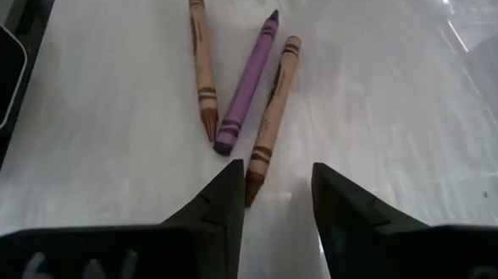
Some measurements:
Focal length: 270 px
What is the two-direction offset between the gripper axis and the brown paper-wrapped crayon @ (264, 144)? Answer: left by 0.006 meters, up by 0.008 meters
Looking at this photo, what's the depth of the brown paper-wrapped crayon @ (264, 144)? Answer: about 0.117 meters
